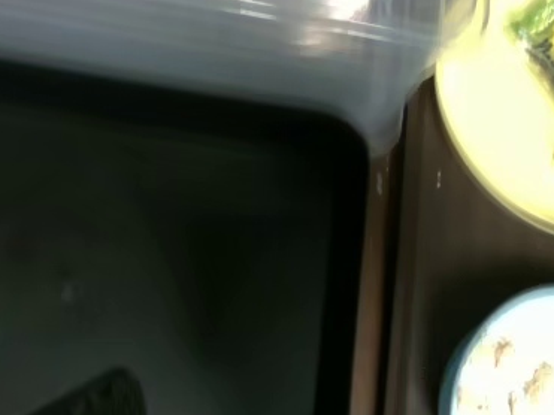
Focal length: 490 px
Question: Of the surface at column 454, row 341 and the surface at column 545, row 52, which has the smaller depth?
Answer: The surface at column 454, row 341

Question: Of the surface at column 541, row 35 and the surface at column 296, row 306, which has the smaller depth?
Answer: The surface at column 296, row 306

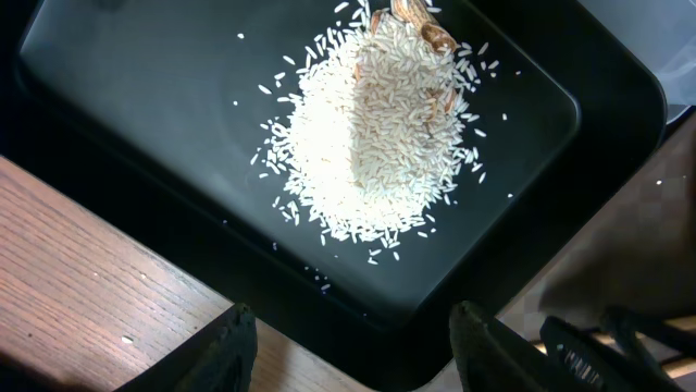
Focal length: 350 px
Question: Of the surface at column 226, row 337 and the surface at column 109, row 17, which has the smaller depth?
Answer: The surface at column 226, row 337

